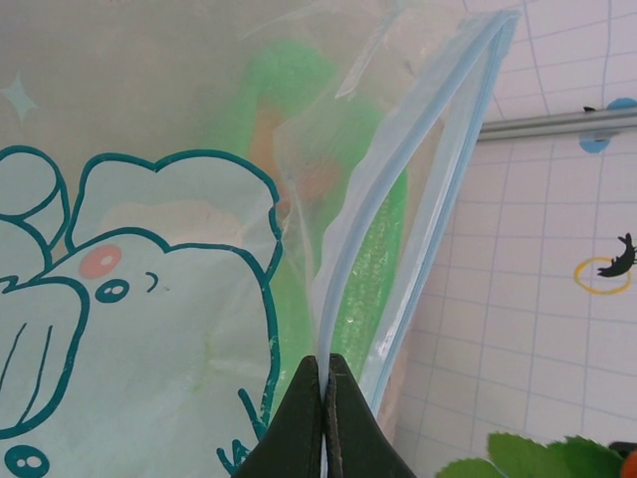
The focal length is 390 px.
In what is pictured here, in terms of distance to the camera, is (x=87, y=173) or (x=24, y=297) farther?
(x=87, y=173)

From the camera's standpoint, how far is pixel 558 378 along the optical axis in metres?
0.665

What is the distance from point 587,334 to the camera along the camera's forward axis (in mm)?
661

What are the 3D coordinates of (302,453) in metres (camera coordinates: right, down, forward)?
(-0.002, 0.031, 0.056)

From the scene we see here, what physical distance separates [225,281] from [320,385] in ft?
0.721

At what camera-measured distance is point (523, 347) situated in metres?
0.710

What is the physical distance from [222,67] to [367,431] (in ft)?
1.147

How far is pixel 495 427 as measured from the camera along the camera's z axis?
27.48 inches

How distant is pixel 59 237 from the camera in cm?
25.9

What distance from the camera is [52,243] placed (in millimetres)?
257

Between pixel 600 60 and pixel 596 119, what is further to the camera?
pixel 596 119

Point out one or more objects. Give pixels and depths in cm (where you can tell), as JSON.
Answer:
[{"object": "zipper", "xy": [375, 182]}, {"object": "printed elephant", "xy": [130, 300], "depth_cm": 26.3}]

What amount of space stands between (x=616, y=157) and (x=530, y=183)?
14.6 cm

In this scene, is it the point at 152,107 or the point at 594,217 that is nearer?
the point at 152,107

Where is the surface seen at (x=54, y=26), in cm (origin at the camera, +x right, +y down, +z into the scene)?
(-18.4, -15.0, 26.9)

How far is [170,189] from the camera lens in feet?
0.986

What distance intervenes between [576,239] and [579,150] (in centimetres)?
17.7

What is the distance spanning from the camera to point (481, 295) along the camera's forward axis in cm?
77.6
